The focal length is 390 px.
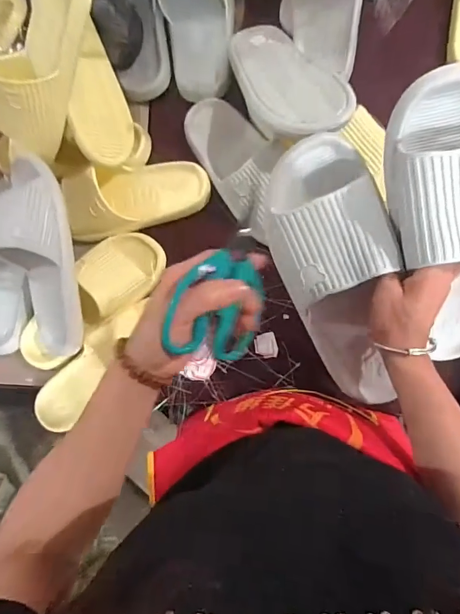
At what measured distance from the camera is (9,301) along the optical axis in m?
0.585

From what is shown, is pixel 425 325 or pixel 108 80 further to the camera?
pixel 108 80

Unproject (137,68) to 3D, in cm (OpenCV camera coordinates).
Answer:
(-14.4, -36.9, 60.5)

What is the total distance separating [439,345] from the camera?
17.19 inches

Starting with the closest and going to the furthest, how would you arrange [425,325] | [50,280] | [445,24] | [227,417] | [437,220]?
[437,220], [425,325], [227,417], [50,280], [445,24]

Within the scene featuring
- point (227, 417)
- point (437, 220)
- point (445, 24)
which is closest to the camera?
point (437, 220)

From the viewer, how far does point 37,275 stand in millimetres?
532

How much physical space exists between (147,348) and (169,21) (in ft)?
1.857

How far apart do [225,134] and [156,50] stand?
182 mm

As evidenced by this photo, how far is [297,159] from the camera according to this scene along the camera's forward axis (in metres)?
0.385

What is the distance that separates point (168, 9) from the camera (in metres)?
0.602

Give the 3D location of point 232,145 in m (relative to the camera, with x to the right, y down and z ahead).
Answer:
(0.004, -0.236, 0.571)

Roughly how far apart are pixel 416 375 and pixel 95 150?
1.556 ft

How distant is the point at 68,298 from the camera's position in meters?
0.511

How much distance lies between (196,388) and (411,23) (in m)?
0.625

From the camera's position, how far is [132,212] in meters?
0.576

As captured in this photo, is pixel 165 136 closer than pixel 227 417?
No

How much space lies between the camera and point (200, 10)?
60.2 cm

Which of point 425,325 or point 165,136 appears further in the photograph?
point 165,136

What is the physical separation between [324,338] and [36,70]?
0.490 m

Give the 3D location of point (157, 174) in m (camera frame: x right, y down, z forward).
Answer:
(-0.108, -0.198, 0.583)

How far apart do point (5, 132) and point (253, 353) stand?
446 mm

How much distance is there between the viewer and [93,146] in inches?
20.66
